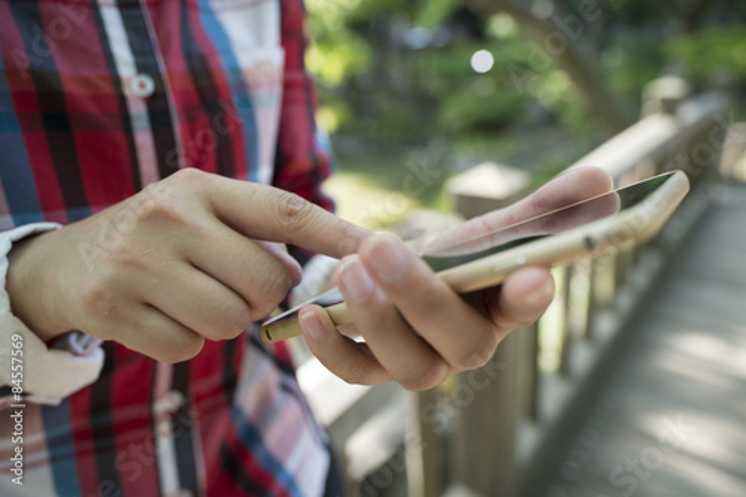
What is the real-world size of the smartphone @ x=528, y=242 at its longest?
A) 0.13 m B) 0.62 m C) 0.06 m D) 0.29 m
A)
